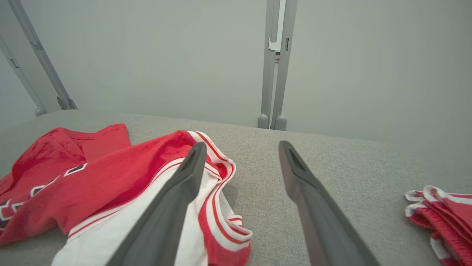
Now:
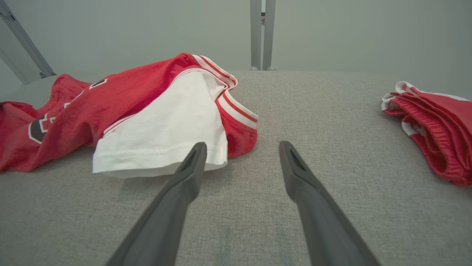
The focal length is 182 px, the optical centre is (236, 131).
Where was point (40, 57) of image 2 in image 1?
[58, 84]
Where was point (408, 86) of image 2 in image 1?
[440, 195]
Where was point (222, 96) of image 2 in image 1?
[211, 201]
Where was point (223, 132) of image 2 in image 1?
[204, 262]
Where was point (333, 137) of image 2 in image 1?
hidden
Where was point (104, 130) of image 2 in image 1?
[71, 230]
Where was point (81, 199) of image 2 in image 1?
out of view
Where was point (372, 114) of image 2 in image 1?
[393, 217]
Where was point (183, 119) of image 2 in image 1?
hidden
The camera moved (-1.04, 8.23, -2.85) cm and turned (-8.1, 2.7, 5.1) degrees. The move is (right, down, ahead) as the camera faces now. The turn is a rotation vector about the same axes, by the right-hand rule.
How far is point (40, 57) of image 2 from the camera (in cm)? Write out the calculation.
Same point in image 1: (58, 84)
Lens distortion: too large to triangulate
Estimated depth ≈ 78.6 cm
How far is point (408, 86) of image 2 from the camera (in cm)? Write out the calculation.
Same point in image 1: (440, 195)
Lens distortion: too large to triangulate
Estimated depth ≈ 23.0 cm
